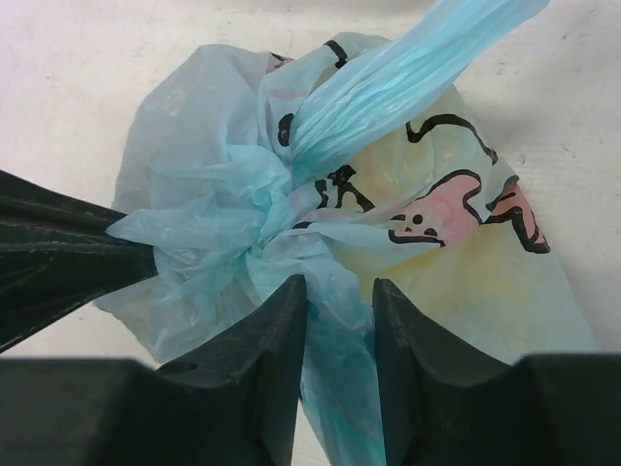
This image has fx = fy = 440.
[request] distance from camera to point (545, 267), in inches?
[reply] 8.3in or so.
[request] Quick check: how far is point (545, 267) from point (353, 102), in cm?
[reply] I'd say 13.6cm.
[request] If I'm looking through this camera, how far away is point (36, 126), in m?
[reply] Close to 0.416m.
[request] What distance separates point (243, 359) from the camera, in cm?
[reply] It's roughly 8.0cm from the lens.
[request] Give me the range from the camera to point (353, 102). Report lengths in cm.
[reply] 15.0cm.
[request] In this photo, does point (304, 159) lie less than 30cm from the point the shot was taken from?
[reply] yes
